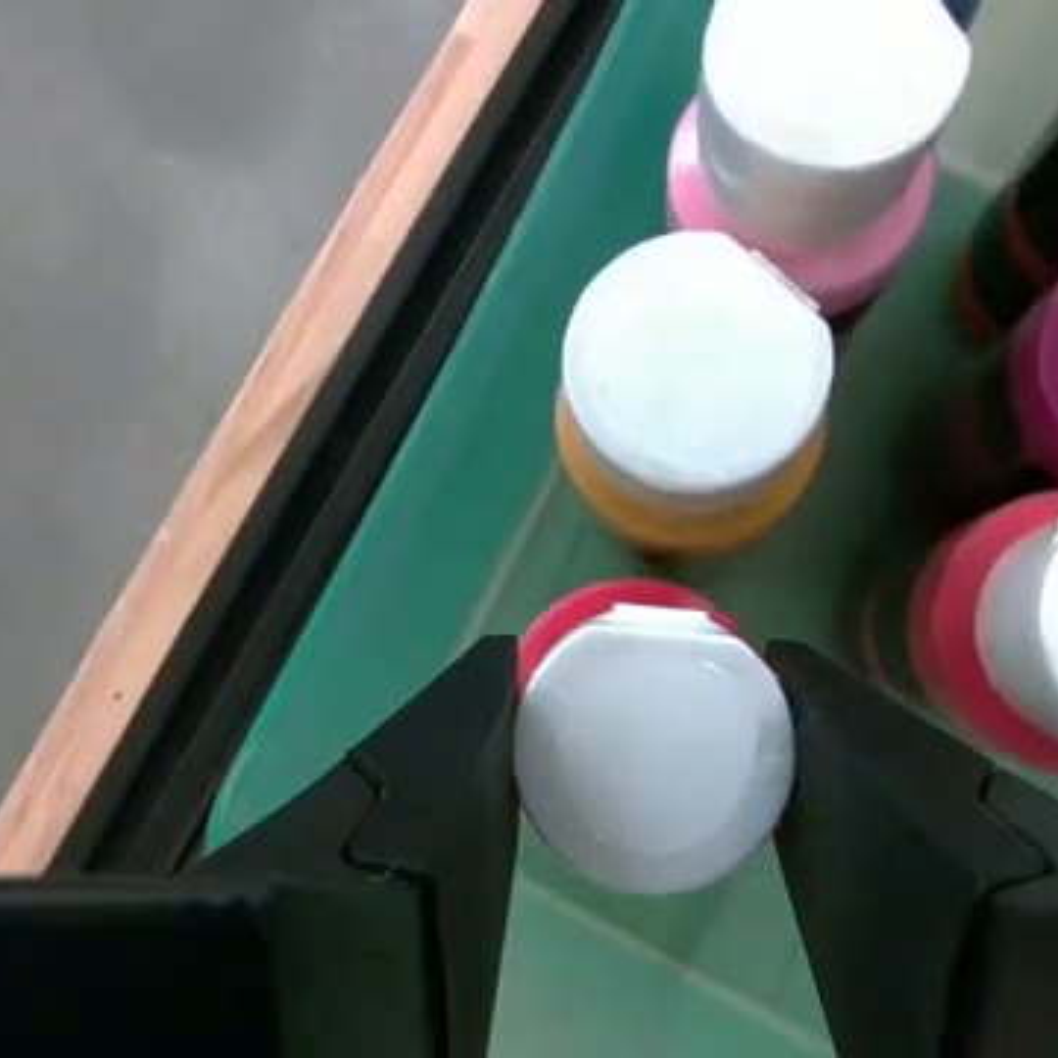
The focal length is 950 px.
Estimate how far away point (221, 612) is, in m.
0.192
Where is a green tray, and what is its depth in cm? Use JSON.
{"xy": [645, 974], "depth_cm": 18.5}
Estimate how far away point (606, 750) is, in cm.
9.2
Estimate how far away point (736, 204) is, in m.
0.112
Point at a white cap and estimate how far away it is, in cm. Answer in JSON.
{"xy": [656, 753], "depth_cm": 9.1}
